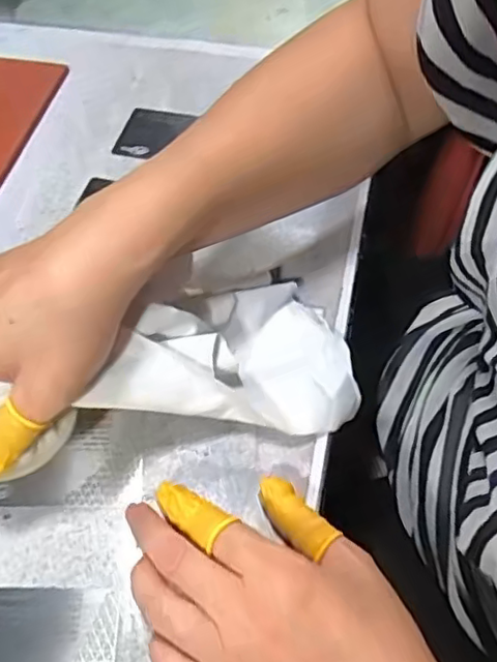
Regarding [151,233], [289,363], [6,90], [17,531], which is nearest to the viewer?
[151,233]

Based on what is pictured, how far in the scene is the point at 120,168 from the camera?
442 mm

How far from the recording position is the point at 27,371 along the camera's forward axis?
246mm

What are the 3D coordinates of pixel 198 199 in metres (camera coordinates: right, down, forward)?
(-0.022, -0.056, 0.276)

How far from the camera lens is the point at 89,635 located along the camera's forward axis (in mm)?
277

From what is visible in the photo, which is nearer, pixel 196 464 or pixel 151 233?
pixel 151 233

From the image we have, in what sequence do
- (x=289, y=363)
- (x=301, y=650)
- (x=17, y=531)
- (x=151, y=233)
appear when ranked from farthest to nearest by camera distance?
1. (x=289, y=363)
2. (x=17, y=531)
3. (x=151, y=233)
4. (x=301, y=650)

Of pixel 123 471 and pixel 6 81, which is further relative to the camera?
pixel 6 81

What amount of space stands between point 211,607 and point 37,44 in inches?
18.08

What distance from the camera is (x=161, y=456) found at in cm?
32.1

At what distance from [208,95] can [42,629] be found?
1.215ft

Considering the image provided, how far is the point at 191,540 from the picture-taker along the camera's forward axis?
10.55 inches

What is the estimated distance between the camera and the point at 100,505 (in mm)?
308

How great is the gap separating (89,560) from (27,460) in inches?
2.25

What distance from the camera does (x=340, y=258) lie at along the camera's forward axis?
38.9 cm

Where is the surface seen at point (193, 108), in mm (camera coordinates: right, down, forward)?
(-41, -162, 471)

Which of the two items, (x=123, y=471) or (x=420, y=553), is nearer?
(x=123, y=471)

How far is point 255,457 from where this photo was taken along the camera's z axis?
321 millimetres

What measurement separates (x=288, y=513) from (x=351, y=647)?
2.50 inches

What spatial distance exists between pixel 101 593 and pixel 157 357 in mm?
108

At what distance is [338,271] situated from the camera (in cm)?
38.3

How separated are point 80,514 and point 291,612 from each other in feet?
0.388

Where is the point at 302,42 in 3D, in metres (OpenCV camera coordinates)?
(0.026, -0.143, 0.326)
